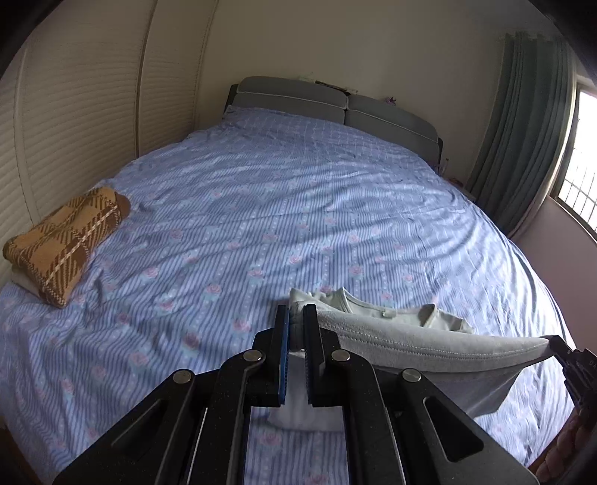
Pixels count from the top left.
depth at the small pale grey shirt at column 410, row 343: 11.7cm
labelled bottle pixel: Not in view
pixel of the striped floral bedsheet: column 299, row 208
